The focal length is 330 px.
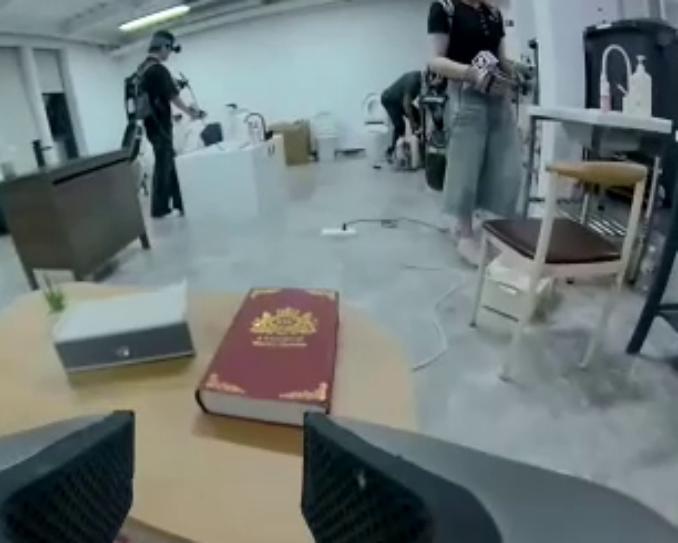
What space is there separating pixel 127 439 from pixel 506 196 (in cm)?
189.4

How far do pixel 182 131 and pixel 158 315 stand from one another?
5.16m

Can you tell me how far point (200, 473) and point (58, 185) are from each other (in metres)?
1.60

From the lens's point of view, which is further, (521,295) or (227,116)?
(227,116)

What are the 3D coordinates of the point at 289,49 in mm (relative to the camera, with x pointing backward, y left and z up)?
(-4690, 562, 3464)

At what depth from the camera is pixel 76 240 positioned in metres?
1.35

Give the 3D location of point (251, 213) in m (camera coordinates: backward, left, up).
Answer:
(-2.733, 0.713, 0.488)

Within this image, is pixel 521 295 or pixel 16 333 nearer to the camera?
pixel 16 333

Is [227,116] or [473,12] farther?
[227,116]

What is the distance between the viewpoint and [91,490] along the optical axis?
0.06 meters

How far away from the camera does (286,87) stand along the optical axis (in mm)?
4963

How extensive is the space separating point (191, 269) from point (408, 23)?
500.7cm

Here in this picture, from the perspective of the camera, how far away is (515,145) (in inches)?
62.55

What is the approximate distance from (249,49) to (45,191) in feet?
15.43

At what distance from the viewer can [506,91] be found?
4.846 feet

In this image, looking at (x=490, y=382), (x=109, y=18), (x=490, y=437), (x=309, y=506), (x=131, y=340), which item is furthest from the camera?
(x=109, y=18)

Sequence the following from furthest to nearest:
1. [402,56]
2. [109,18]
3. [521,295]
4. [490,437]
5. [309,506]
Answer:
[402,56] → [109,18] → [521,295] → [490,437] → [309,506]

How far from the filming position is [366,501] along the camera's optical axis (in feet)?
0.24

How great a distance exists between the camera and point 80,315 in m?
0.47

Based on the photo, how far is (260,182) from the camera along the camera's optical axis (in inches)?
109.31

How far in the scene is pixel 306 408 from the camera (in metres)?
0.39

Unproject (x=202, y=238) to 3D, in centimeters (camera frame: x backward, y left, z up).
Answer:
(-230.6, 98.0, 24.5)

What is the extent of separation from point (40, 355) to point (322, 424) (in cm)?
67.9
